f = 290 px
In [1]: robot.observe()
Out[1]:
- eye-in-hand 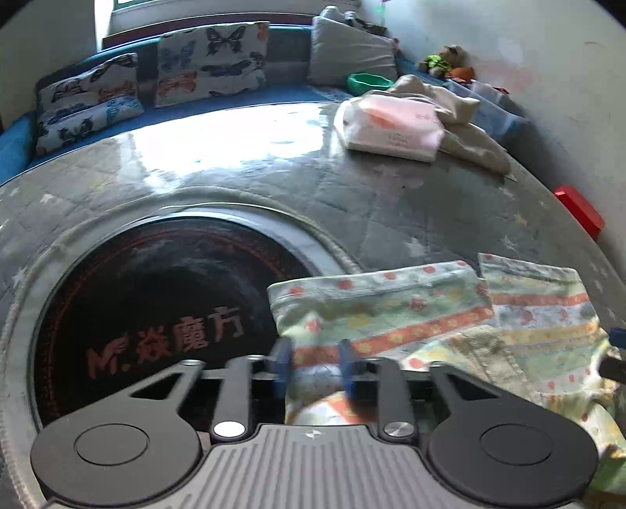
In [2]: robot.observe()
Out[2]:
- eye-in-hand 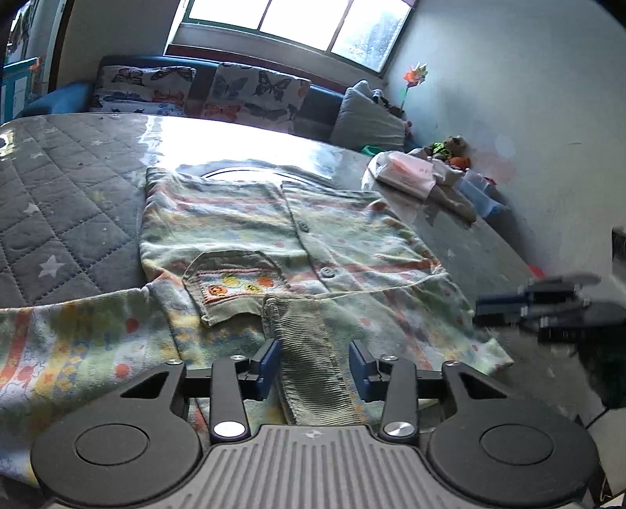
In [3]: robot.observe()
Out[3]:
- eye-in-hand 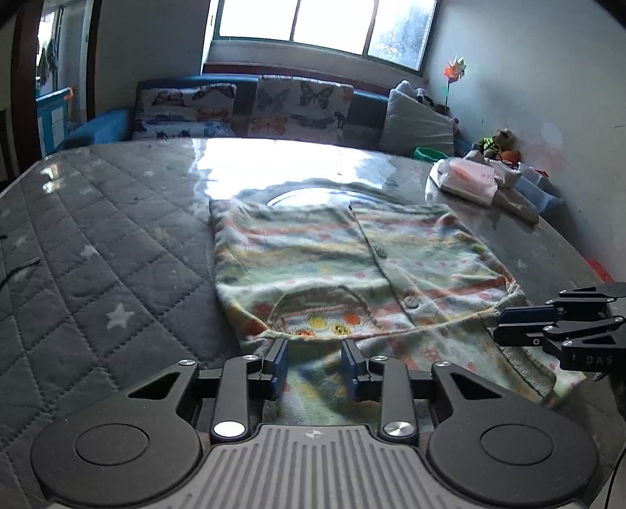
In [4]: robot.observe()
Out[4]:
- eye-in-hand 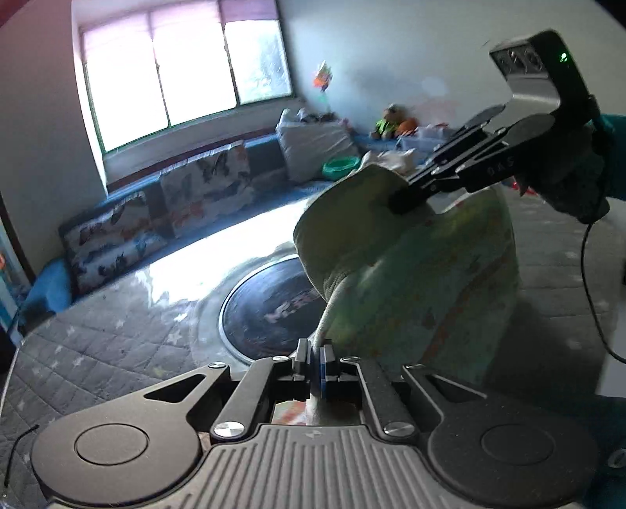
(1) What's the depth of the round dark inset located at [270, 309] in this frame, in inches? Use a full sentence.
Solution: In this image, the depth of the round dark inset located at [270, 309] is roughly 14.6 inches.
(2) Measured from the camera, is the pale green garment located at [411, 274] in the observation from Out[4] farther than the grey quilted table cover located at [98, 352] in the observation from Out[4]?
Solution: no
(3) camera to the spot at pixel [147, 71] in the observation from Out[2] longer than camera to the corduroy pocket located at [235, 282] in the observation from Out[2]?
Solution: yes
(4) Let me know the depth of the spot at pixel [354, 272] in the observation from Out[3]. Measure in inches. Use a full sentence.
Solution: The distance between the lens and the spot at pixel [354, 272] in the observation from Out[3] is 10.6 inches.
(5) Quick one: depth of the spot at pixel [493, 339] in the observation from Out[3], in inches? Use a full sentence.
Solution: Seen from the camera, the spot at pixel [493, 339] in the observation from Out[3] lies at a depth of 8.4 inches.
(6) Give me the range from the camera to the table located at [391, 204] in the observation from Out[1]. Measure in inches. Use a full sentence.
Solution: The table located at [391, 204] in the observation from Out[1] appears at a camera distance of 10.7 inches.
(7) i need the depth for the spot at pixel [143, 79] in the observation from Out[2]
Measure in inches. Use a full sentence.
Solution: In camera coordinates, the spot at pixel [143, 79] in the observation from Out[2] has a depth of 45.9 inches.
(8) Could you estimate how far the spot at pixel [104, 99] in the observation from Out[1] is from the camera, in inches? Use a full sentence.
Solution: The z-distance from the camera to the spot at pixel [104, 99] in the observation from Out[1] is 39.0 inches.
